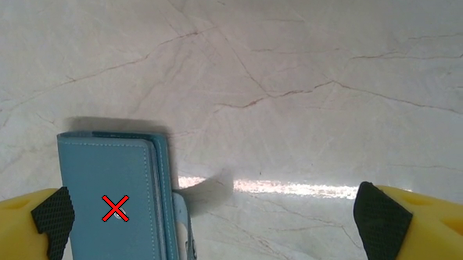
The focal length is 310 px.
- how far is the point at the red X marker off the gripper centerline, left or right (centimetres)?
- left by 6.5 centimetres
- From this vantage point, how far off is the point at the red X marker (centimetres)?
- 20.5 centimetres
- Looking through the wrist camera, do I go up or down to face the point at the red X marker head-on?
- down
